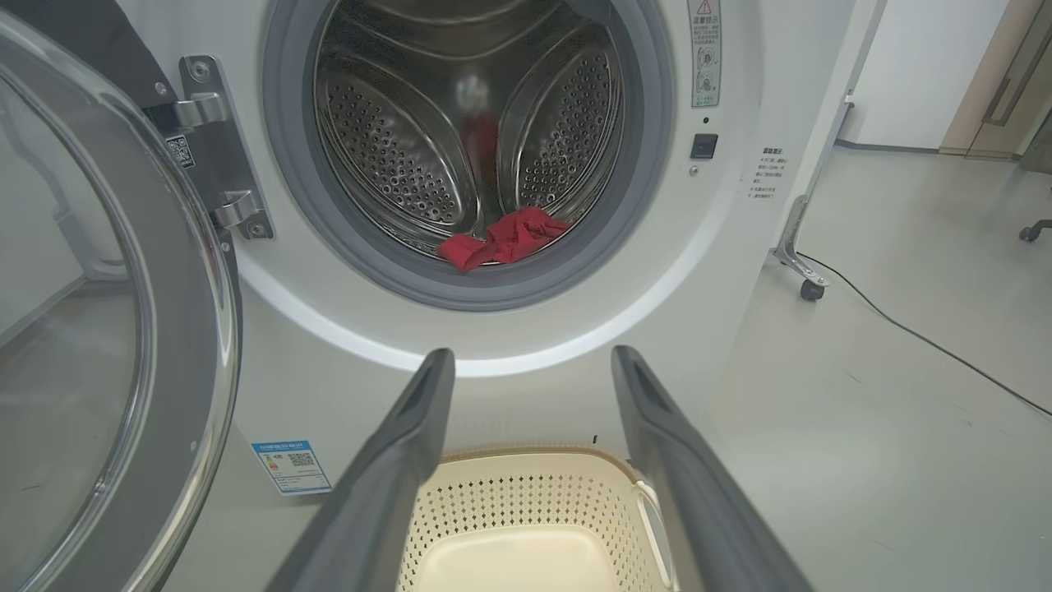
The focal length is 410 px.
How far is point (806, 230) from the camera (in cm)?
135.6
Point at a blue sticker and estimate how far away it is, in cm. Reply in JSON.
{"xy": [286, 457], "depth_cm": 46.4}
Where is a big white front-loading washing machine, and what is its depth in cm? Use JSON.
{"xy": [374, 122], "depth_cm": 61.1}
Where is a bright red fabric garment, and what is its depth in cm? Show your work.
Pixel: (528, 228)
Edges: (451, 262), (555, 219)
Size in the image = sqrt((555 - 451)^2 + (262 - 219)^2) = 113 px
Physical size: about 12.4 cm
Distance from the camera = focal length * physical size / size in the image = 410 * 12.4 / 113 = 45.0 cm
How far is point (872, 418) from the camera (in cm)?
67.5
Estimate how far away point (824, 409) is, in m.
0.690
